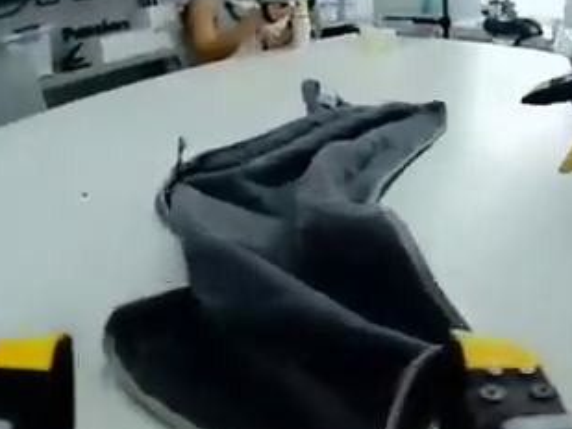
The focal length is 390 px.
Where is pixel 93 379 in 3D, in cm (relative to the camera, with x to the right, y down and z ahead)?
(-11.8, 10.8, 20.9)

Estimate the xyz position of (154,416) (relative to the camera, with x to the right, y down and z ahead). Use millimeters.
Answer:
(-72, 117, 191)

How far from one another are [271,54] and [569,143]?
44.26 inches

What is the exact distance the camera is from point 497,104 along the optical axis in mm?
712

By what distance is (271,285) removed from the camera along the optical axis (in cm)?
21.2

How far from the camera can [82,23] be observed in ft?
6.89

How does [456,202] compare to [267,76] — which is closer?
[456,202]

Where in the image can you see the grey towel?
(304, 272)

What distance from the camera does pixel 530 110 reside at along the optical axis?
669mm

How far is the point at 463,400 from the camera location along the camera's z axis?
7.6 cm

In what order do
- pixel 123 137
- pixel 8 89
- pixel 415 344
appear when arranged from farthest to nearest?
1. pixel 8 89
2. pixel 123 137
3. pixel 415 344

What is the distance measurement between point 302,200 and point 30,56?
1.98 meters

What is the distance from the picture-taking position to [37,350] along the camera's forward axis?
85 mm

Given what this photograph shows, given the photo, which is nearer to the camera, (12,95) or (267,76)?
(267,76)

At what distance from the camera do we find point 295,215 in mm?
316

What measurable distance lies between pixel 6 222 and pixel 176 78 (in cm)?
80.8

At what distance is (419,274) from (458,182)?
0.806 feet

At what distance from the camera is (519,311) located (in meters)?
0.24
